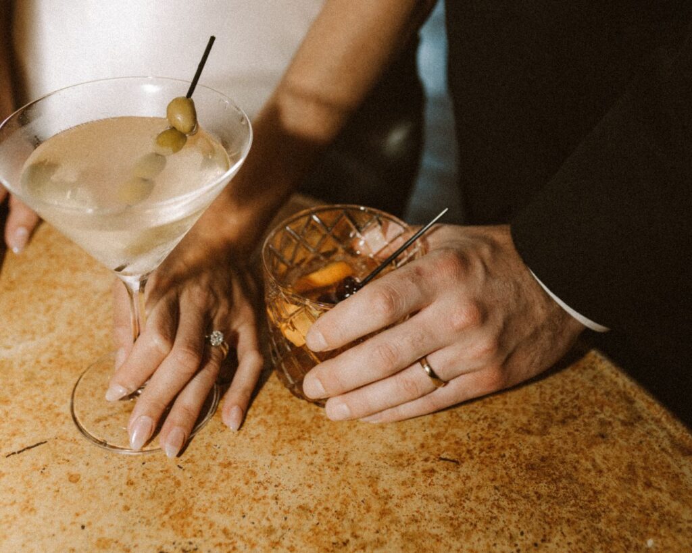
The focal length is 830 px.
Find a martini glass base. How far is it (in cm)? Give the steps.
Pixel: (117, 412)
Edges: (69, 403), (204, 424)
Size in the image = sqrt((204 - 69)^2 + (424 - 403)^2) = 137 px
Actual size: about 7.1 cm
Distance from the camera = focal length * actual size / size in the image = 830 * 7.1 / 137 = 43.0 cm
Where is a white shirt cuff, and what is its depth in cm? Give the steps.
Pixel: (572, 310)
Edges: (529, 271), (606, 331)
Size in the image = sqrt((606 - 529)^2 + (331 - 271)^2) = 98 px
Actual size: about 5.4 cm
Distance from the camera = focal length * actual size / size in the image = 830 * 5.4 / 98 = 45.7 cm
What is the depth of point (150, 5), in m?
0.596
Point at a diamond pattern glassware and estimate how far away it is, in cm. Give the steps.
Pixel: (311, 257)
Edges: (272, 360), (363, 207)
Size in the image = sqrt((363 - 272)^2 + (360 - 207)^2) = 178 px
Actual size: about 10.0 cm
Distance from the camera = focal length * actual size / size in the image = 830 * 10.0 / 178 = 46.6 cm
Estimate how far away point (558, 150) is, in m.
0.558
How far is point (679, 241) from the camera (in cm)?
41.8
